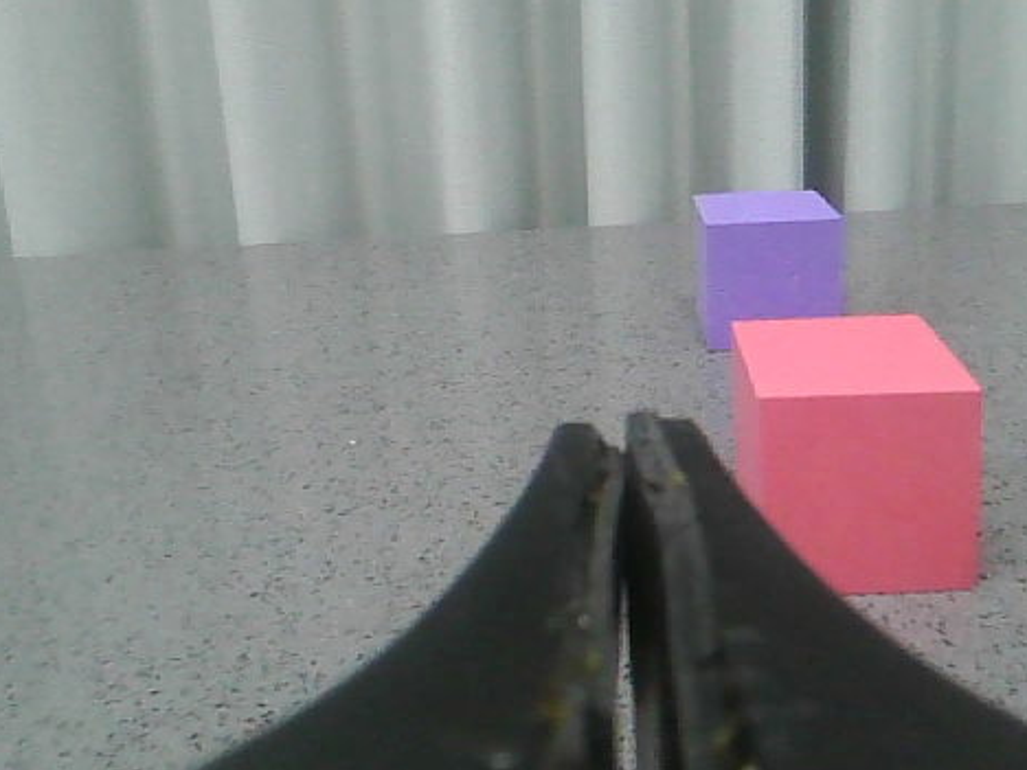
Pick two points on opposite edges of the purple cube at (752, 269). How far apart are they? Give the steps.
True size ≈ 6.6 cm
Edges: (699, 272), (846, 265)
Apparent size = sqrt((846 - 699)^2 + (272 - 265)^2) = 147 px
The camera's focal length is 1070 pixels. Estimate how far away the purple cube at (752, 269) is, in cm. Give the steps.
Depth = focal length * true size / apparent size = 1070 * 6.6 / 147 = 48.0 cm
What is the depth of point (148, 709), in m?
0.270
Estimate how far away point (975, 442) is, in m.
0.290
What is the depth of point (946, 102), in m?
0.753
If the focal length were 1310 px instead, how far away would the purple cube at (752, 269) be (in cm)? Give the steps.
Depth = focal length * true size / apparent size = 1310 * 6.6 / 147 = 58.8 cm
